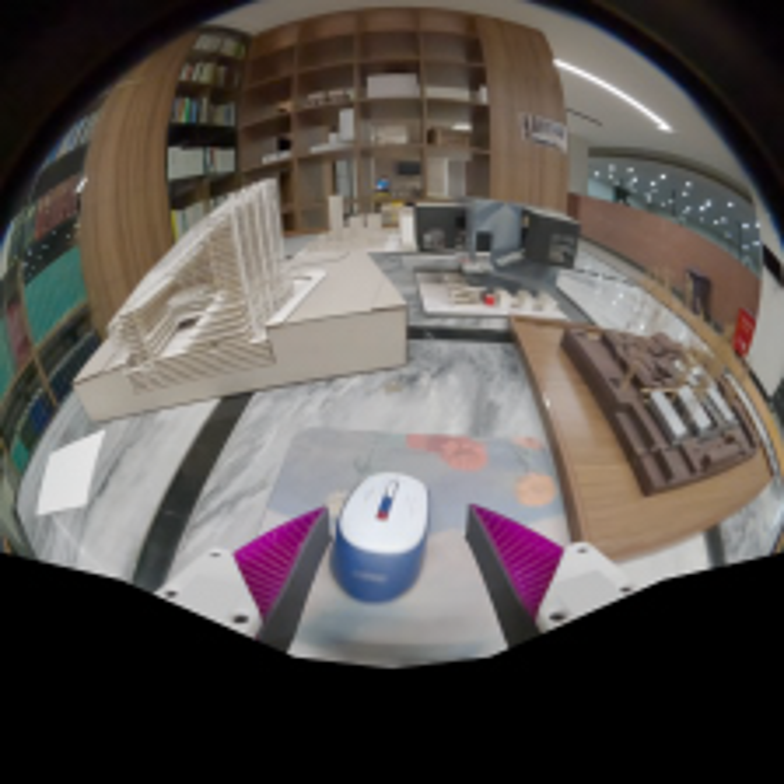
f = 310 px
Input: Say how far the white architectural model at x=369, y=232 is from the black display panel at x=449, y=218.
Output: Looks like 879 mm.
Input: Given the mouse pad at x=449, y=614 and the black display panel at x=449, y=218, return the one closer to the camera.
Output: The mouse pad is closer to the camera.
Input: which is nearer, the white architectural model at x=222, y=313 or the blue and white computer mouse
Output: I'd say the blue and white computer mouse.
